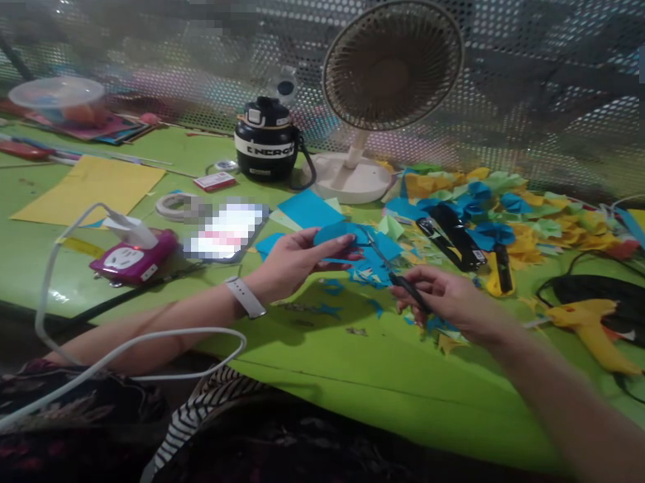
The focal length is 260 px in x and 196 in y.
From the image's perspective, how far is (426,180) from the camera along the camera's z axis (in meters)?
0.57

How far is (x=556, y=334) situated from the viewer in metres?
0.37

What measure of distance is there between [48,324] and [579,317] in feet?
2.14

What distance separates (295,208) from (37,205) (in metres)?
0.42

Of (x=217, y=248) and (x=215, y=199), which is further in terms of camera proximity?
(x=215, y=199)

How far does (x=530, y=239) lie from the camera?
488 millimetres

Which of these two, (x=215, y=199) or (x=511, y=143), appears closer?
(x=215, y=199)

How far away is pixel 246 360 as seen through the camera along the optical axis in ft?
0.88

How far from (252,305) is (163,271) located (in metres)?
0.16

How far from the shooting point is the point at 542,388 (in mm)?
234

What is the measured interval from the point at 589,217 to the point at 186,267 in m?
0.71

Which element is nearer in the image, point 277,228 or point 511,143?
point 277,228

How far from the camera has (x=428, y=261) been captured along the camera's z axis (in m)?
0.43

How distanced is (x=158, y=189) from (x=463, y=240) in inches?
21.20

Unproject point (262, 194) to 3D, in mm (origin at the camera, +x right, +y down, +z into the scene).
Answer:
(-118, -121, 492)

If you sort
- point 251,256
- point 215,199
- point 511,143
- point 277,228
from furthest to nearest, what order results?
point 511,143 > point 215,199 > point 277,228 > point 251,256

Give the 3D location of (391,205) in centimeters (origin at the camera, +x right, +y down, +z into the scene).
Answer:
(13.4, -9.3, 52.4)

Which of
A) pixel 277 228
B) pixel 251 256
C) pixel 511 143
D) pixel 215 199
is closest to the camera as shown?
pixel 251 256

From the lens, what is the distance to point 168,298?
30.6cm

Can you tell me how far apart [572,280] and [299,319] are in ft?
1.51

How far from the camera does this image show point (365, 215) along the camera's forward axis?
0.50 metres

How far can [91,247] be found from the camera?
7.92 inches

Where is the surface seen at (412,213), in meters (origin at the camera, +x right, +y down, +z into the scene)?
(0.173, -0.073, 0.518)
